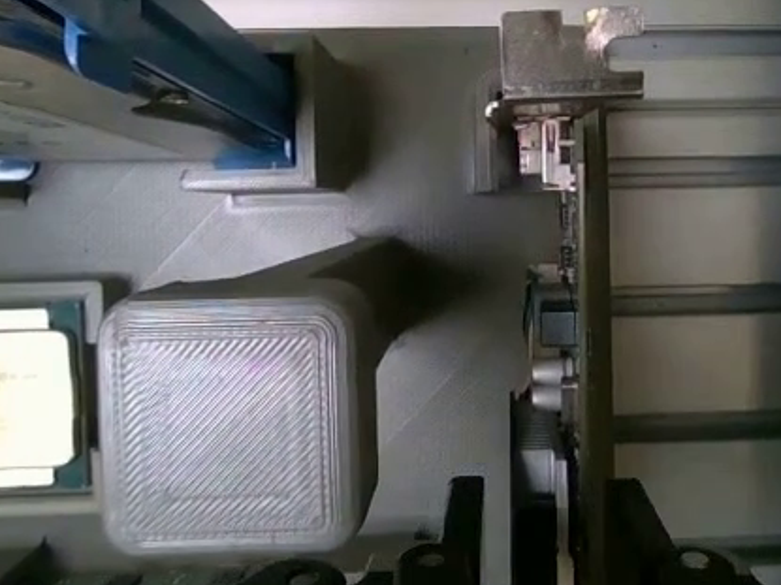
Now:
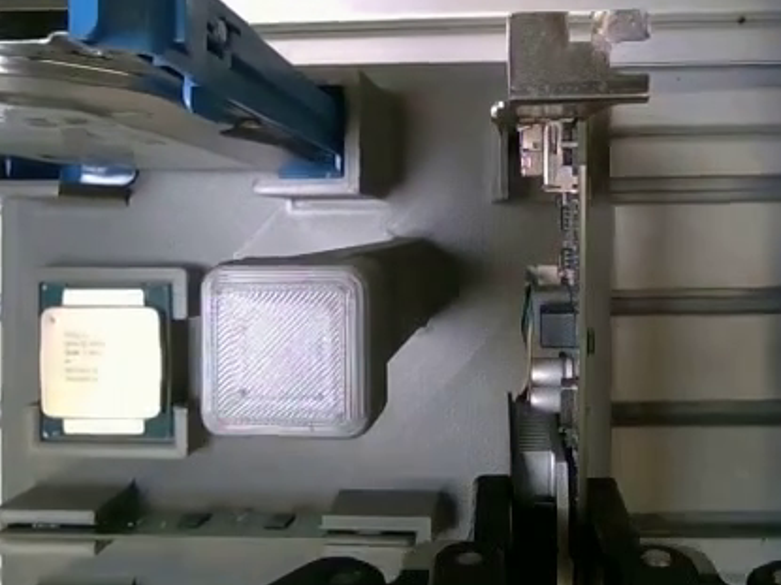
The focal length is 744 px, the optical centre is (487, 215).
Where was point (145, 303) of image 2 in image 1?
[50, 325]
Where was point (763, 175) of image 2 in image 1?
[753, 156]
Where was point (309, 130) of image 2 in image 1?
[252, 109]
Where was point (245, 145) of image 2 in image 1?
[169, 127]
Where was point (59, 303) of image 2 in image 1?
out of view
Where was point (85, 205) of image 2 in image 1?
out of view
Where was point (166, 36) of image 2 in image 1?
out of view
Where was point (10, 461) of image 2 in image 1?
out of view
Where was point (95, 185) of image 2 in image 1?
out of view
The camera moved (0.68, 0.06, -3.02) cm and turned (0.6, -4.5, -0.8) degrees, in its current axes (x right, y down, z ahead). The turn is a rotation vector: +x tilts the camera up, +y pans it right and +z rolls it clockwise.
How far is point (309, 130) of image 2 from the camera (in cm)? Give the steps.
In image 1: (252, 109)
Lens distortion: small
Without the rotation = (252, 109) rotated by (-0.6, 4.5, 0.8) degrees = (317, 116)
Parallax in y = 116 - 130 = -14 px
Pixels from centre = 116 - 215 = -99 px
Depth = (focal length × move down - pixels from centre × move ahead) / parallax = (744 × 0.06 - (-99) × (-3.02)) / (-14) = (44.64 - 298.98) / (-14) = -254.34 / (-14) = 18.2 cm
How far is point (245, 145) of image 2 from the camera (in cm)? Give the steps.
In image 1: (169, 127)
Lens distortion: small
Without the rotation = (169, 127) rotated by (-0.6, 4.5, 0.8) degrees = (237, 133)
Parallax in y = 133 - 145 = -12 px
Pixels from centre = 133 - 215 = -82 px
Depth = (focal length × move down - pixels from centre × move ahead) / parallax = (744 × 0.06 - (-82) × (-3.02)) / (-12) = (44.64 - 247.64) / (-12) = -203 / (-12) = 16.9 cm
